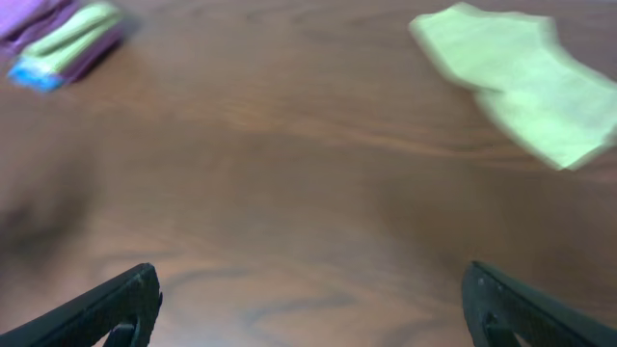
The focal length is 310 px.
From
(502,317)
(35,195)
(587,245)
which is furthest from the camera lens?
(35,195)

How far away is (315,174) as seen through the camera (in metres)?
0.382

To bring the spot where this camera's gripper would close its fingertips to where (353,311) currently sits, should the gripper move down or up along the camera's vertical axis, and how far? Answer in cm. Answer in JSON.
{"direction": "down", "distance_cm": 9.9}

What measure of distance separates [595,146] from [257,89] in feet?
1.363

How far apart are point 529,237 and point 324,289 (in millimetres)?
213

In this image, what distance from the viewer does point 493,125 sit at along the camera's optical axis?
384mm

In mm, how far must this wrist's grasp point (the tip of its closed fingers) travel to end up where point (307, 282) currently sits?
237

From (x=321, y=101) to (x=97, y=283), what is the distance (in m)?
0.351

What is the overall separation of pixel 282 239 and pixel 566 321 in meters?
0.298

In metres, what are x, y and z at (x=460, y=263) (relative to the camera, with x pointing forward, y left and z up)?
(0.309, -0.154, -0.091)

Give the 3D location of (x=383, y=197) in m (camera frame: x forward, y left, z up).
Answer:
(0.356, -0.088, -0.028)

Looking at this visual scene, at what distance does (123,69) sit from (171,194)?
0.928ft

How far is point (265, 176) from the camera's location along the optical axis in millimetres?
389

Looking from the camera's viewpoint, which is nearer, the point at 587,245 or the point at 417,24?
the point at 587,245

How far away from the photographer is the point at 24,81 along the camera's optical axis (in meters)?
0.544

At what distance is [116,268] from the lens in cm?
35.2

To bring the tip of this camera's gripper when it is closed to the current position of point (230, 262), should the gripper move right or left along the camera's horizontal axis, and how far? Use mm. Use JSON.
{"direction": "left", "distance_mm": 81}

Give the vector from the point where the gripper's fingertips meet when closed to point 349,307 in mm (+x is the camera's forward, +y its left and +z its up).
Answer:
(207, -43, -97)

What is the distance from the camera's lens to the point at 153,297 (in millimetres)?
94

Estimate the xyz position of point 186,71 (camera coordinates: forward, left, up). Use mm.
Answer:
(509, 194, 164)

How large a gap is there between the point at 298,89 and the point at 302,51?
0.083m

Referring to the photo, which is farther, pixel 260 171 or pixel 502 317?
pixel 260 171

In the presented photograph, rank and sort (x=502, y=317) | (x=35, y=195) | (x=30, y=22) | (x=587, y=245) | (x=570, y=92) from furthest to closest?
(x=30, y=22) > (x=35, y=195) > (x=570, y=92) > (x=587, y=245) > (x=502, y=317)

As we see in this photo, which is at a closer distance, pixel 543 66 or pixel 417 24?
pixel 543 66

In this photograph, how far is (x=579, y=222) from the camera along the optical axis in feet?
1.027

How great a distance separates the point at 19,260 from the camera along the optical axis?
0.372 metres

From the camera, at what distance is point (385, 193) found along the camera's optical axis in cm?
35.9
